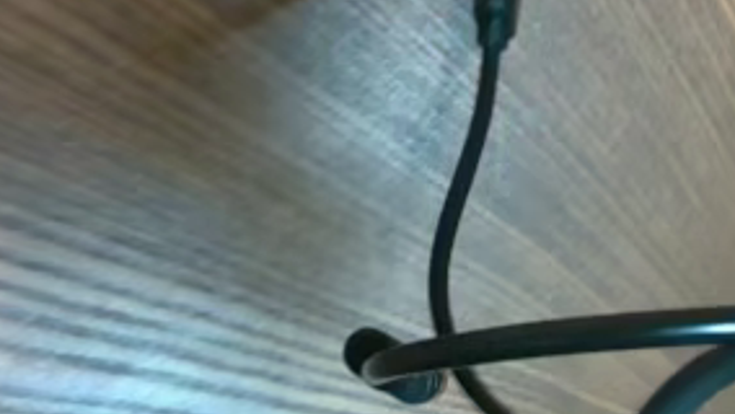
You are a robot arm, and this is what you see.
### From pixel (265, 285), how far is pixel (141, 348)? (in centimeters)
Looks like 2.6 cm.

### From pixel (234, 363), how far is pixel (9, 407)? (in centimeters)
Looks like 4.3 cm.

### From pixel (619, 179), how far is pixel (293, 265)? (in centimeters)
Looks like 10.2 cm.

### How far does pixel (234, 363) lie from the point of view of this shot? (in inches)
About 7.5 in.

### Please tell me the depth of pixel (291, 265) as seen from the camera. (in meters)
0.184 m from the camera.

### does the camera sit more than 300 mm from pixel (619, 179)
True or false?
false

